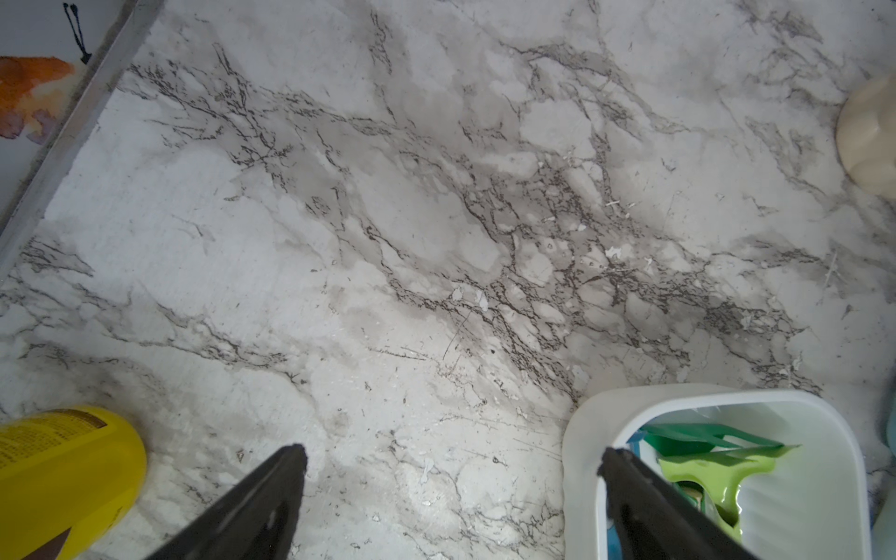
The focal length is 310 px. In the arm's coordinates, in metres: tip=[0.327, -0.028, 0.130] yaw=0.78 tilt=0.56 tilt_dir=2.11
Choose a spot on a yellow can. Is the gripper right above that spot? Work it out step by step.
Yellow can: at (79, 459)
Where the gripper would land: (426, 377)
Offset right in the image ≈ -0.172 m
Offset up in the image ≈ -0.024 m
Image right, in the arm's axes = (cos(yaw), sin(yaw)) = (cos(0.78), sin(0.78)) = (0.711, 0.703)
Image up, in the arm's axes = (-sin(yaw), cos(yaw)) = (-0.703, 0.711)
Move = offset right × image right + offset up × image up = -0.172 × (0.711, 0.703) + (-0.024) × (-0.703, 0.711) = (-0.105, -0.138) m
Target = tip + move = (0.327, -0.028) + (-0.105, -0.138) = (0.222, -0.166) m
Distance to move = √((-0.105)² + (-0.138)²) = 0.173 m
Lined up (within 0.02 m)? 0.173 ≥ 0.02, so no
